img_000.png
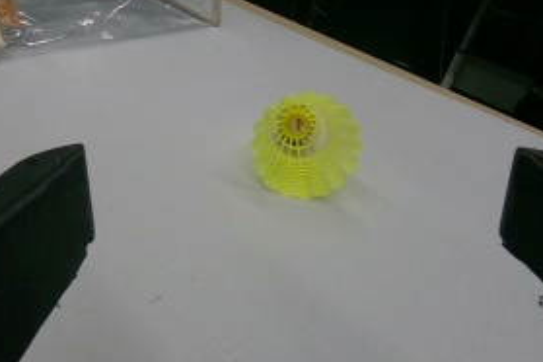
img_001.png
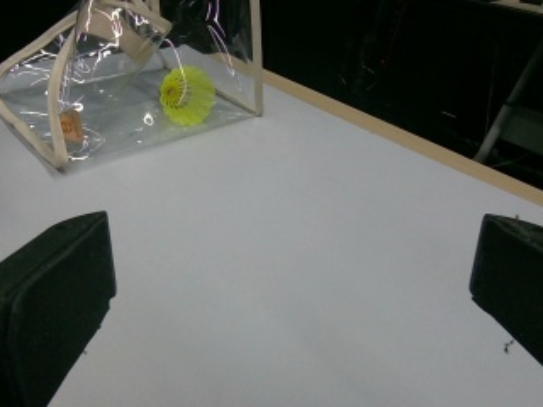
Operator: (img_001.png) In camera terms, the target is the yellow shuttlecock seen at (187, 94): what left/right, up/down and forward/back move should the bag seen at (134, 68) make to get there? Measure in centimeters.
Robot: 6.0 to the right, 2.8 down and 0.8 forward
